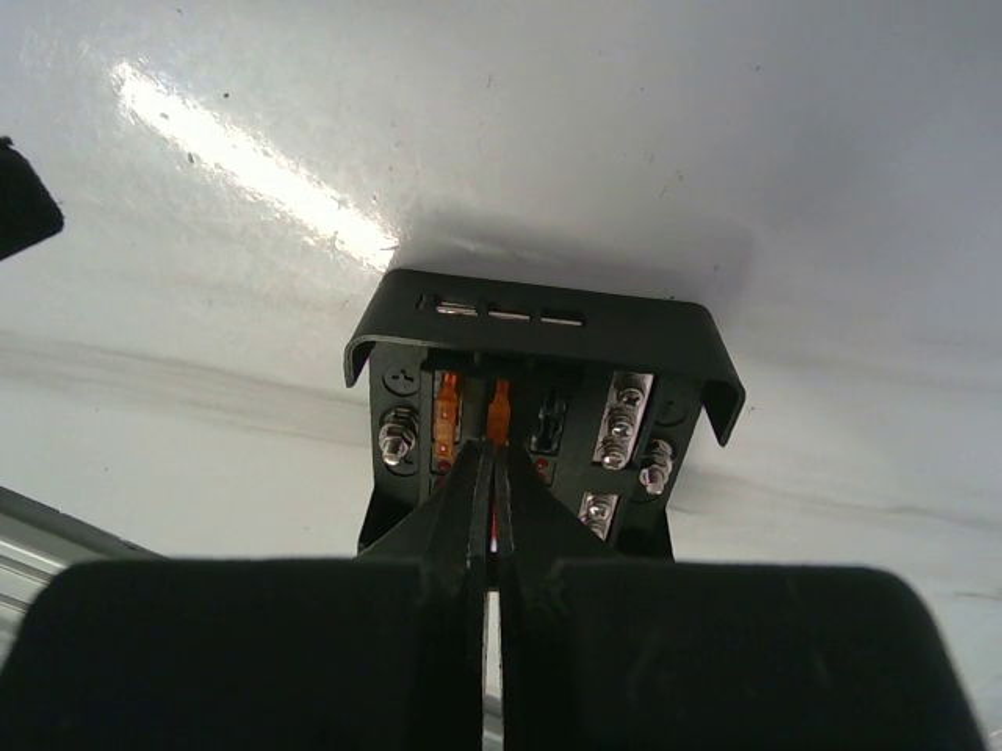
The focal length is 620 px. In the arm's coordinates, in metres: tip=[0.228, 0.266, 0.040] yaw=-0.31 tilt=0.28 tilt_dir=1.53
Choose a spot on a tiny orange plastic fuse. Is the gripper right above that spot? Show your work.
Tiny orange plastic fuse: pixel (446, 402)
Spot straight below the gripper: (485, 433)
Gap right in the image ~ -0.009 m
Gap up in the image ~ 0.011 m
Image right, in the arm's axes = (cos(yaw), sin(yaw)) = (cos(-0.31), sin(-0.31)) = (0.952, -0.305)
Image up, in the arm's axes = (-sin(yaw), cos(yaw)) = (0.305, 0.952)
Move = gap right * image right + gap up * image up = -0.009 * (0.952, -0.305) + 0.011 * (0.305, 0.952) = (-0.005, 0.013) m
Target = tip + move = (0.228, 0.266) + (-0.005, 0.013) = (0.223, 0.279) m
Length of the move = sqrt((-0.005)**2 + 0.013**2) = 0.014 m
Lined up (within 0.02 m)? 0.014 < 0.02, so yes
